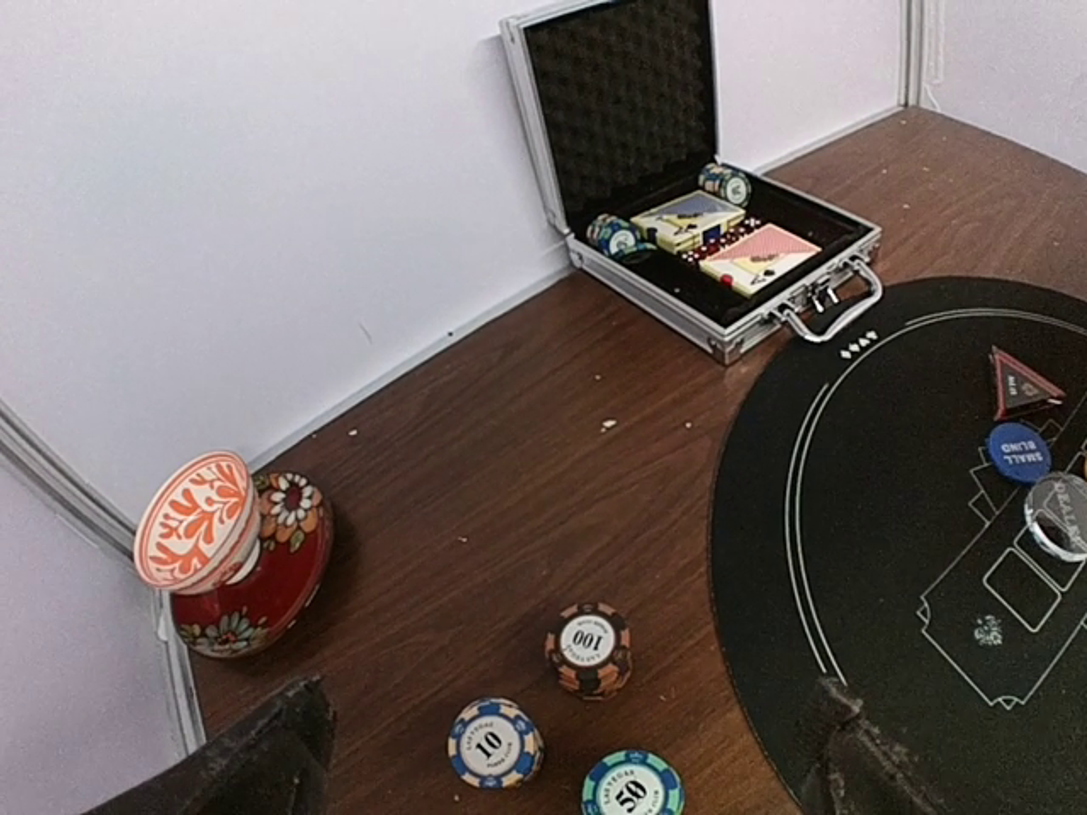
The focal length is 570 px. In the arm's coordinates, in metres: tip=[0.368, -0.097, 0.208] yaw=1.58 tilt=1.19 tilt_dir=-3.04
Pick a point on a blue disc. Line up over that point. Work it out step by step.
Blue disc: pixel (1021, 457)
Going straight down, the gripper lands at: (650, 795)
Gap right in the image ≈ 0.260 m
Gap up in the image ≈ 0.159 m
Image right, in the arm's axes = (cos(yaw), sin(yaw)) = (cos(1.58), sin(1.58)) = (-0.009, 1.000)
Image up, in the arm's axes = (-sin(yaw), cos(yaw)) = (-1.000, -0.009)
Move = gap right × image right + gap up × image up = 0.260 × (-0.009, 1.000) + 0.159 × (-1.000, -0.009) = (-0.161, 0.259) m
New position = tip + move = (0.368, -0.097) + (-0.161, 0.259) = (0.207, 0.162) m
Length of the move = √((-0.161)² + 0.259²) = 0.305 m
Lined up to begin with (within 0.02 m)? 0.305 ≥ 0.02, so no
